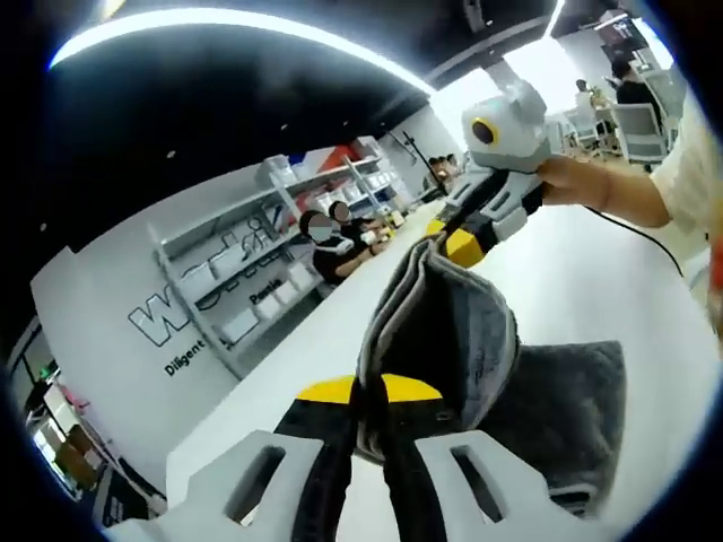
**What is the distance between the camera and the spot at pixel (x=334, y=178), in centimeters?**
That's 379.2 cm.

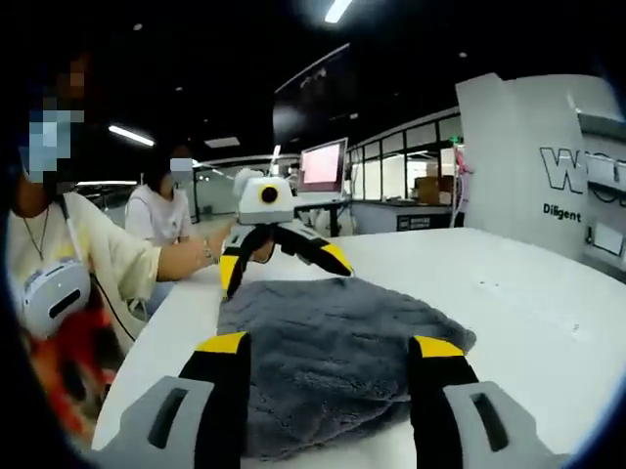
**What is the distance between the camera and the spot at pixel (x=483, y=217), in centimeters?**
That's 194.3 cm.

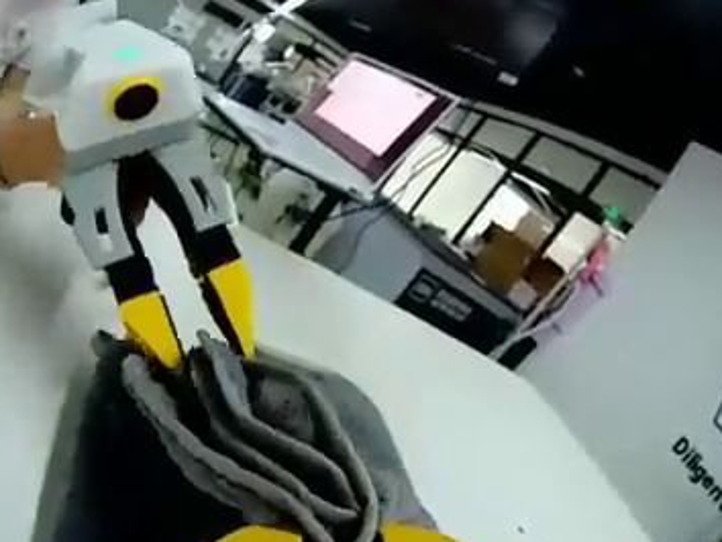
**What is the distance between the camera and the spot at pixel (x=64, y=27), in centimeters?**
That's 14.7 cm.

